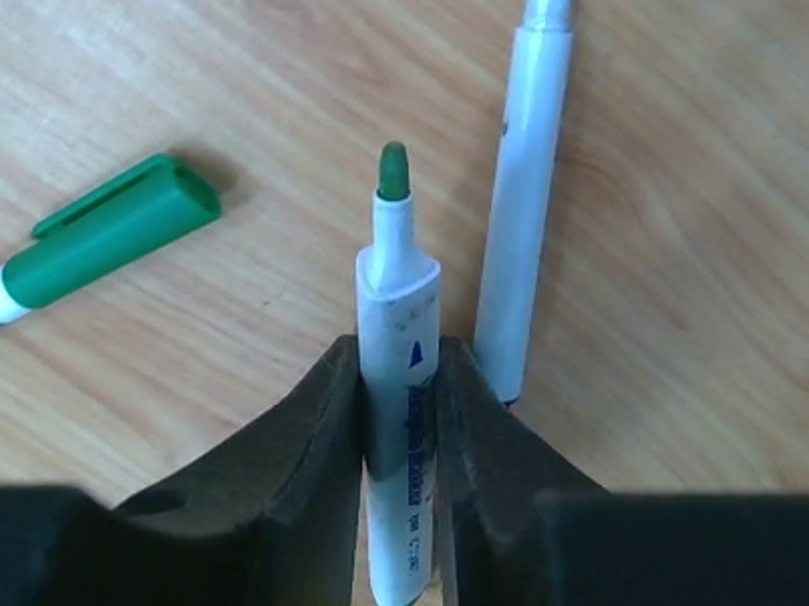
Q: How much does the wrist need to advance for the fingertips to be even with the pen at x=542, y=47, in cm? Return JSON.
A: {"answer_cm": 2.2}
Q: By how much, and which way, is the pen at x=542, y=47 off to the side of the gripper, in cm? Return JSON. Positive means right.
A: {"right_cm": 2.3}
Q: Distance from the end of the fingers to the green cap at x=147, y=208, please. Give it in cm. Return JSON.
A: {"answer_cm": 5.3}
